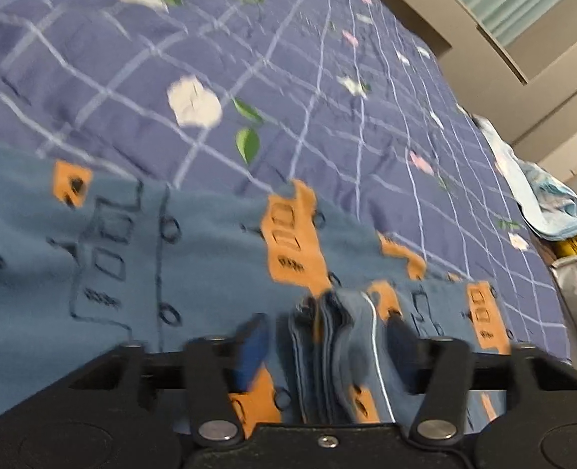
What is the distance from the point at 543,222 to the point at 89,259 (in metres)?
1.18

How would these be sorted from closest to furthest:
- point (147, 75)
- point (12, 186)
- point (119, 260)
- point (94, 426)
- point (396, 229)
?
point (94, 426)
point (12, 186)
point (119, 260)
point (147, 75)
point (396, 229)

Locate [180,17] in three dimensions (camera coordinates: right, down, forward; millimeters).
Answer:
(-104, -196, 291)

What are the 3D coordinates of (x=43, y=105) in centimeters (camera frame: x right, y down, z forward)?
(-13.5, -6.8, 16.1)

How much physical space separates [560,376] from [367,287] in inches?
6.03

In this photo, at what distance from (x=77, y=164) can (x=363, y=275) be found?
0.578 ft

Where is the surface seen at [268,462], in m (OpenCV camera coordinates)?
(-0.004, 0.037, 0.053)

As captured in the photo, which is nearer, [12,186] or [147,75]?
[12,186]

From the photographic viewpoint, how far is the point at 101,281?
5.36 inches

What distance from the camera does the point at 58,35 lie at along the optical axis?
17.9 cm

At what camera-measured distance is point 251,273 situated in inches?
7.20

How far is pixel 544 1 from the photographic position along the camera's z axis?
1.60 m

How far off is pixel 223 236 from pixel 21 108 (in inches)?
5.18

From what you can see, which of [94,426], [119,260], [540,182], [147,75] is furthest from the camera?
[540,182]

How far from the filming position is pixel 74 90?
0.18m

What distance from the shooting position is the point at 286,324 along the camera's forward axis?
0.17 m

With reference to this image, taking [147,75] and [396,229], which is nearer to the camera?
[147,75]

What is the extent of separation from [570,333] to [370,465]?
831 millimetres

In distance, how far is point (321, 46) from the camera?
0.50 metres

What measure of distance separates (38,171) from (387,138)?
0.36 metres

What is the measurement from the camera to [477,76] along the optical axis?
1665 mm

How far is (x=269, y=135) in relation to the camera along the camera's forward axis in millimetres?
265

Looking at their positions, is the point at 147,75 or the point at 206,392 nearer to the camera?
the point at 206,392
